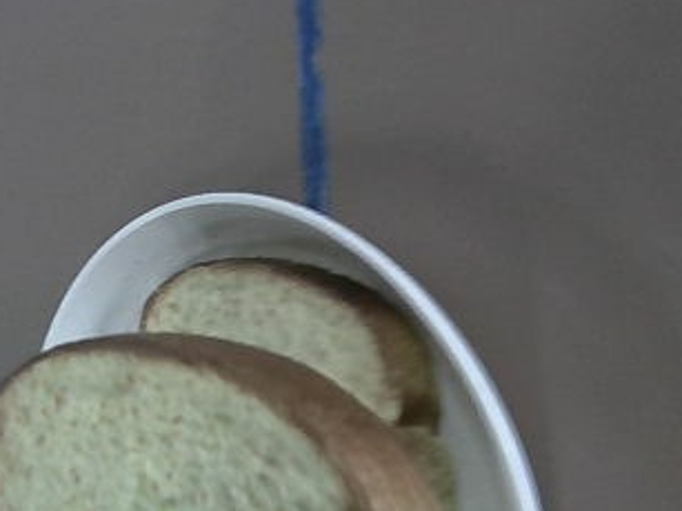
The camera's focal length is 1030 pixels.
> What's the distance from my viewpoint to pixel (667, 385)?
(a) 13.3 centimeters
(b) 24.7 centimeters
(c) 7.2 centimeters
b
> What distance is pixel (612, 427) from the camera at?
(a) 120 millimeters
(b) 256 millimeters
b
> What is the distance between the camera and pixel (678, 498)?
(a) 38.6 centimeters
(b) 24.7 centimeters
b
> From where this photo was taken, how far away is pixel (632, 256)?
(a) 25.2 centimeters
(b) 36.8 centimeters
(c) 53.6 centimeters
a
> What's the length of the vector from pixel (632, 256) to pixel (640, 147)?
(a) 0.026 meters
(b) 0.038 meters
a
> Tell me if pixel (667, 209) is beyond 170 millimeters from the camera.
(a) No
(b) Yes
b
